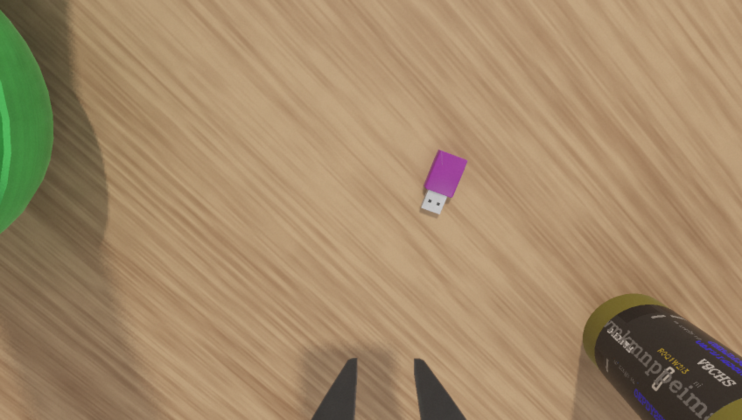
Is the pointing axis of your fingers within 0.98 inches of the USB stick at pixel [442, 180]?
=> no
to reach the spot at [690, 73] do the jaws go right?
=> yes
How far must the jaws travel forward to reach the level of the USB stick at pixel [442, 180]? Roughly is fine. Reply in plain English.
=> For the fingertips to be even with the USB stick at pixel [442, 180], the arm must advance 12 centimetres.
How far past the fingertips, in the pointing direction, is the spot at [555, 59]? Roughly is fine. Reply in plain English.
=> Along where the gripper points, the separation between its tips and the spot at [555, 59] is 13 centimetres.
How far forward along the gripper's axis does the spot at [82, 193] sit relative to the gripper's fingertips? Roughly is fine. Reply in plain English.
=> Projected onto the approach axis, the distance from the fingertips to the spot at [82, 193] comes to 13 centimetres.
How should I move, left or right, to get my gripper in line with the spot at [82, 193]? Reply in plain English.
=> From the hand's current position, the spot at [82, 193] is to the left.
